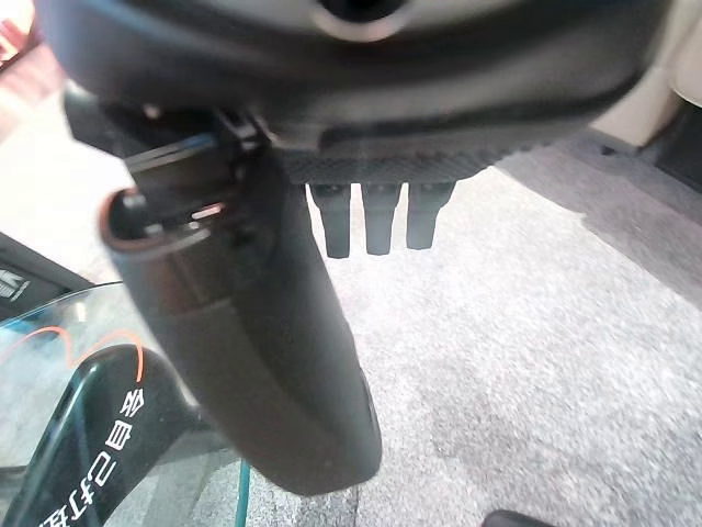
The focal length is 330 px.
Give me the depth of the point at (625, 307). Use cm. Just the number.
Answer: 54.5
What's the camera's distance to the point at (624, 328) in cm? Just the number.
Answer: 53.1
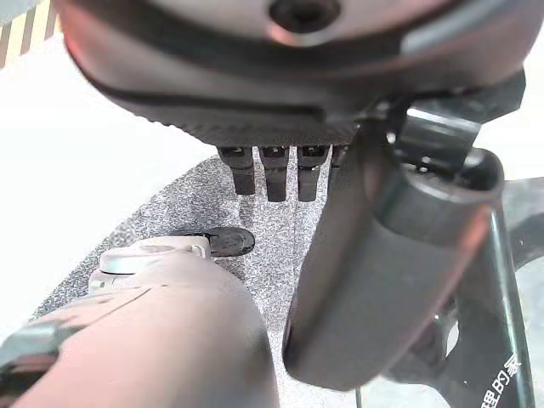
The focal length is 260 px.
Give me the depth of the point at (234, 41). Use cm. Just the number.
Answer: 4.7
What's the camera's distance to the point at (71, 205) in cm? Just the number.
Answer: 54.2
